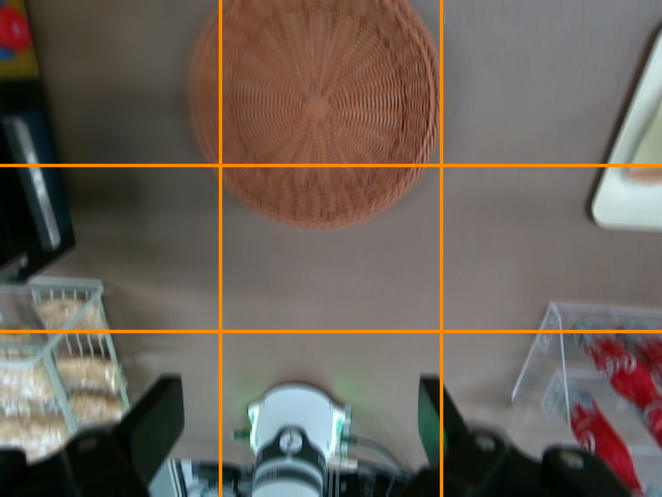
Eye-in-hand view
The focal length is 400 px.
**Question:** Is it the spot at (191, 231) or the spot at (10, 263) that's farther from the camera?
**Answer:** the spot at (191, 231)

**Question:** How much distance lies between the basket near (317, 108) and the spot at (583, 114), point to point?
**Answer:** 34.0 centimeters

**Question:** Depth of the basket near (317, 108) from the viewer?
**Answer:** 50.5 centimeters

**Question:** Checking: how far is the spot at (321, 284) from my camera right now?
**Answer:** 64.4 centimeters

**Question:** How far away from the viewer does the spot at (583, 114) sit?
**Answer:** 50.8 centimeters

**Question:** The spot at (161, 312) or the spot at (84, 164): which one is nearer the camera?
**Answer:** the spot at (84, 164)

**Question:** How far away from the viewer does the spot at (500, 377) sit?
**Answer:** 72.9 centimeters

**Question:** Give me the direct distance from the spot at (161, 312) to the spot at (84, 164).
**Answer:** 26.2 centimeters

